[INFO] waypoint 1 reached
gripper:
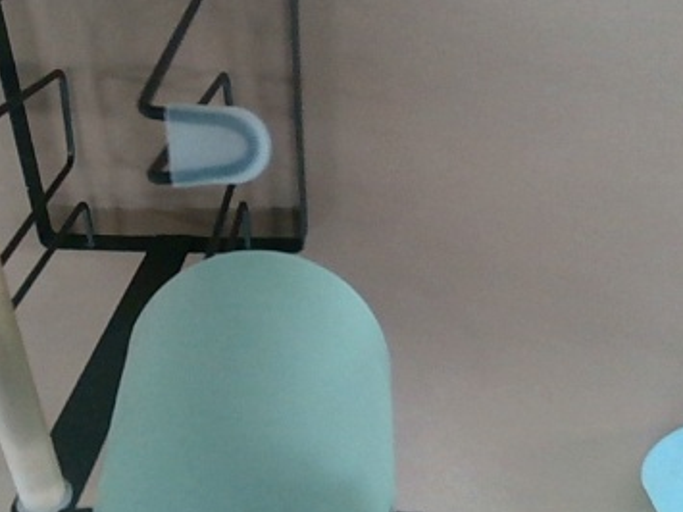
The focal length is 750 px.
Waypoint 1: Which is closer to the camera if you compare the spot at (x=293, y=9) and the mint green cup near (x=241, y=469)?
The mint green cup near (x=241, y=469).
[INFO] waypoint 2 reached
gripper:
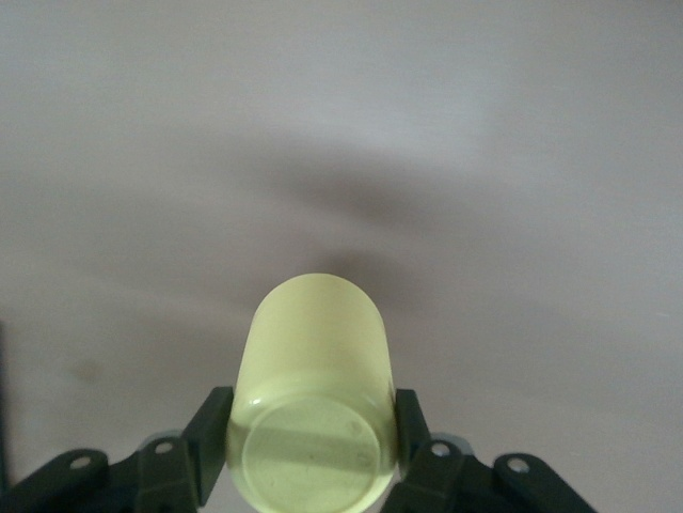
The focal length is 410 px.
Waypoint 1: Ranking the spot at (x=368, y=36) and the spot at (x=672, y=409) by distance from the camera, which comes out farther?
I think the spot at (x=672, y=409).
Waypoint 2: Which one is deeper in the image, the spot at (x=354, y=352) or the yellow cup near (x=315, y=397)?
The farther one is the spot at (x=354, y=352).
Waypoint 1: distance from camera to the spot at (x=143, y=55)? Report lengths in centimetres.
Looks like 31.9cm.
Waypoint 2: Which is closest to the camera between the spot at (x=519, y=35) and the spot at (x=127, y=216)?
The spot at (x=519, y=35) is closer.
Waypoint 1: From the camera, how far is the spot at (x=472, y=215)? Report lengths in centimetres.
Depth: 35.3cm.
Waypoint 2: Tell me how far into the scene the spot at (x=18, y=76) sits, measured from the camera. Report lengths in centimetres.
Maybe 30.9cm.
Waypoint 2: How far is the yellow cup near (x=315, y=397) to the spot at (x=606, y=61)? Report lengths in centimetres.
Close to 30.0cm.
